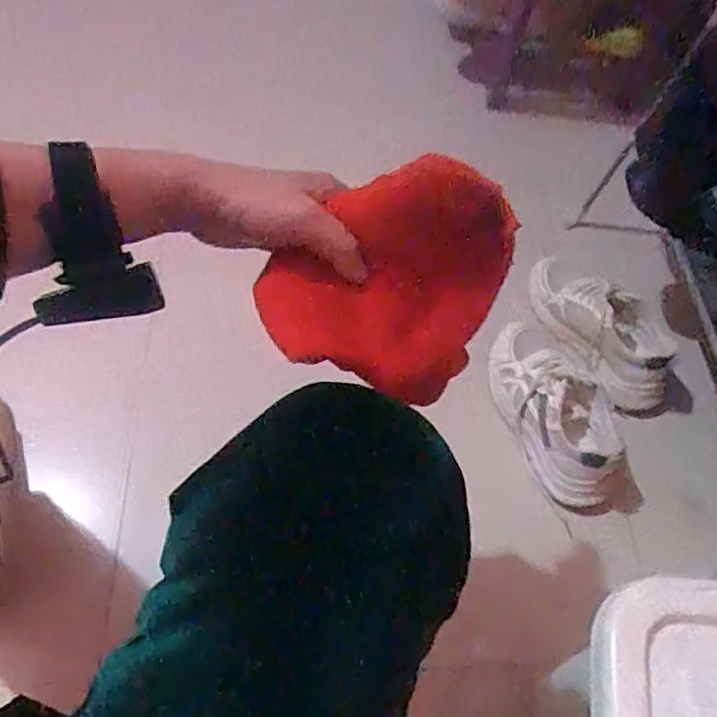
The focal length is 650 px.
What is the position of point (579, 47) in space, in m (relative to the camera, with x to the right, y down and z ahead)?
(0.407, -0.573, 1.196)

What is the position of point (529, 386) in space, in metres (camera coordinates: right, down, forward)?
(0.210, 0.035, 0.798)

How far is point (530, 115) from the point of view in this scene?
129.3 centimetres

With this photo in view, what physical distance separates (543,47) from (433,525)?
111.4 centimetres

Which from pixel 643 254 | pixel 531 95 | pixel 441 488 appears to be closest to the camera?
pixel 441 488

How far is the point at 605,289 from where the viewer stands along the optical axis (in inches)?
34.31

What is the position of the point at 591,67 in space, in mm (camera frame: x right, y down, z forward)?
(438, -548, 1221)

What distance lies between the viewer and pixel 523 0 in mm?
1131

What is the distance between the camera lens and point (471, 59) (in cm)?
119.1

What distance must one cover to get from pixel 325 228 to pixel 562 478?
514mm

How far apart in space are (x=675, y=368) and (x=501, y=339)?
22.0cm

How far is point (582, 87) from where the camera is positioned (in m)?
1.25

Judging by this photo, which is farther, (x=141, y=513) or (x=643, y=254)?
(x=643, y=254)

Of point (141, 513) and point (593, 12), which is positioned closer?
point (141, 513)

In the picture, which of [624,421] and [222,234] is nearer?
[222,234]

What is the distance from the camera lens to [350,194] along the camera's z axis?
15.26 inches

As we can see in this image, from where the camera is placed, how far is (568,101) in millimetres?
1279

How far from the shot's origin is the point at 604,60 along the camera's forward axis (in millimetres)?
1209

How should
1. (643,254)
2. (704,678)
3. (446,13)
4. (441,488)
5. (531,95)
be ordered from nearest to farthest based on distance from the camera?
(441,488) → (704,678) → (643,254) → (446,13) → (531,95)

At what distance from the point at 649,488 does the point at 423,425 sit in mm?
616

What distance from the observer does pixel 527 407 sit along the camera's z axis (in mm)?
790

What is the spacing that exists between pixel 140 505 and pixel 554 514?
479 millimetres

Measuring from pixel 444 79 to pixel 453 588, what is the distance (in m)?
1.11
